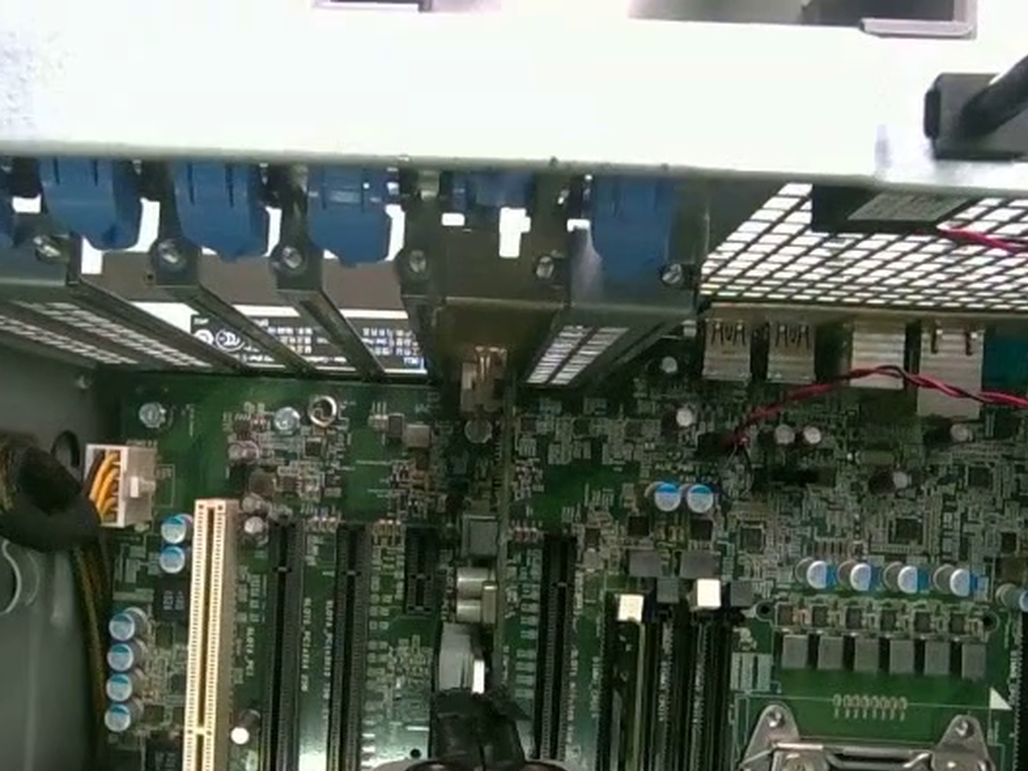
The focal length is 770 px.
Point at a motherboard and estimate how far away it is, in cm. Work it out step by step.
Pixel: (774, 616)
Endpoints: (115, 564), (1020, 632)
Apparent size = sqrt((1020 - 115)^2 + (632 - 564)^2) = 908 px
Physical size: about 27.3 cm
Distance = focal length * physical size / apparent size = 770 * 27.3 / 908 = 23.2 cm
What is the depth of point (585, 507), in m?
0.230
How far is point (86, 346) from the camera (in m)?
0.190
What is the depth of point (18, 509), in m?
0.174
